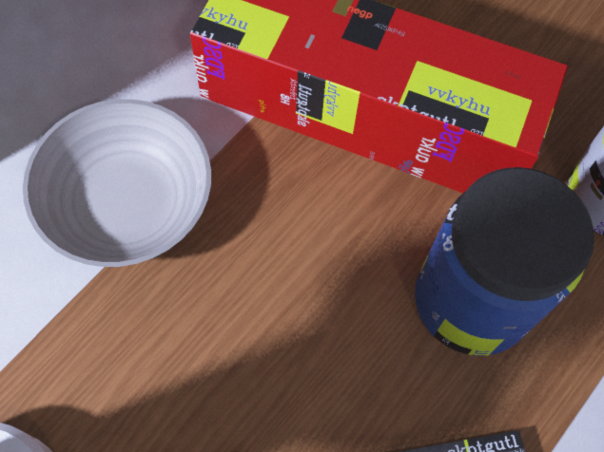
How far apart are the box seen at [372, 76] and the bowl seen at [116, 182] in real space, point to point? 0.178 m
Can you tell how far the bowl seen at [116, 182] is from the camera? 0.511 m
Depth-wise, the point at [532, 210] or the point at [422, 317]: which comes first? the point at [532, 210]
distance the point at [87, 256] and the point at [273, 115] 0.153 m
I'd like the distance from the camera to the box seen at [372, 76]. 0.468 m
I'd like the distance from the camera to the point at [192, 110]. 0.540 m
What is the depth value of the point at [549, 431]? 0.460 m
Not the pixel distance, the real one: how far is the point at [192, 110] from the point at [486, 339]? 0.248 m
